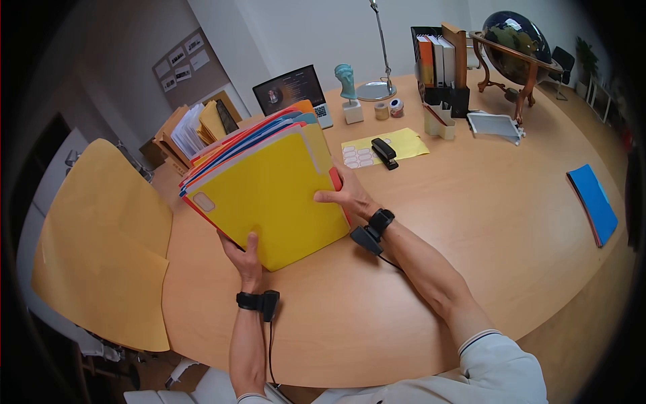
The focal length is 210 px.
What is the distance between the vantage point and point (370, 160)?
24.48 inches

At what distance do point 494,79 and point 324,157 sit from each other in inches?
37.44

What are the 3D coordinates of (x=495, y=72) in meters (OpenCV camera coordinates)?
(0.773, -0.581, 0.560)

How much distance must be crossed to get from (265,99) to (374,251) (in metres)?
0.831

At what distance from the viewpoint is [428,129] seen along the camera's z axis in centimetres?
59.7

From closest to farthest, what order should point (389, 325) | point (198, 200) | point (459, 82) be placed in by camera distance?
1. point (198, 200)
2. point (389, 325)
3. point (459, 82)

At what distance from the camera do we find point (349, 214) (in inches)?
19.03

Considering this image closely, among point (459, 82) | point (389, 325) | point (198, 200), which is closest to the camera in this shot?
point (198, 200)

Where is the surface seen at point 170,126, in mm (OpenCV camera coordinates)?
(-561, -263, 562)

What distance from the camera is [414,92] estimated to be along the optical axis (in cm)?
79.0

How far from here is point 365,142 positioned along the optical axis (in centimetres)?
68.2

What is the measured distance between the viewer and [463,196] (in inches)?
18.02

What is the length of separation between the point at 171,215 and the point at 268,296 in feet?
2.284

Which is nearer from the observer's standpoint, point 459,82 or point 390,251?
point 390,251

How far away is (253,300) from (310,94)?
0.848 m

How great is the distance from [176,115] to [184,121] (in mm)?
68

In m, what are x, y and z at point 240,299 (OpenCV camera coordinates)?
(-0.176, 0.208, 0.372)

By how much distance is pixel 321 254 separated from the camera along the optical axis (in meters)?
0.484

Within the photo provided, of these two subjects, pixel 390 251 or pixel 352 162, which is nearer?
pixel 390 251

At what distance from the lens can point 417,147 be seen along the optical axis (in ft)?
1.949

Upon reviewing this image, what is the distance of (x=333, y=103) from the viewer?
0.883 metres

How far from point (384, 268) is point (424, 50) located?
2.391ft
